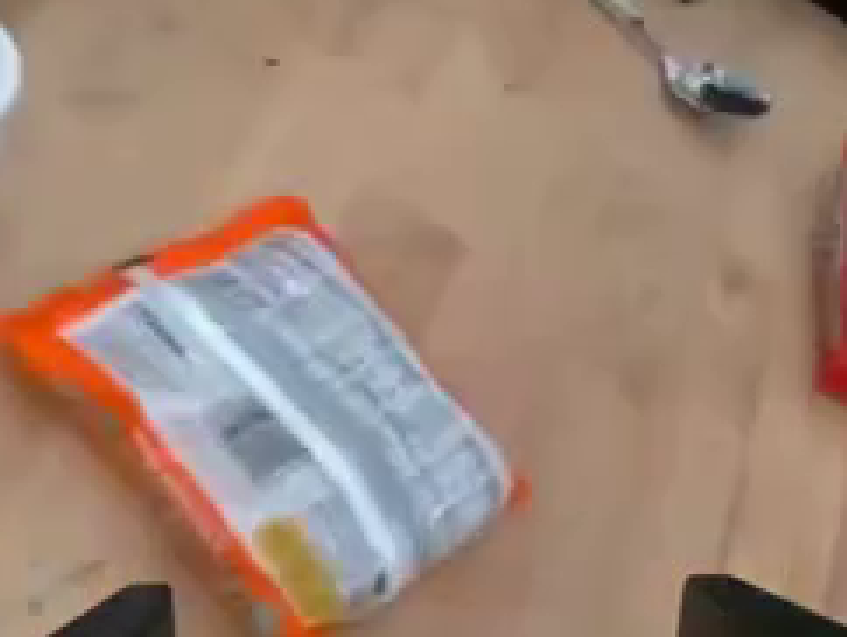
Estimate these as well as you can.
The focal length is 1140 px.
the orange ramen packet near (x=225, y=348) distance from viewpoint: 14.1 in
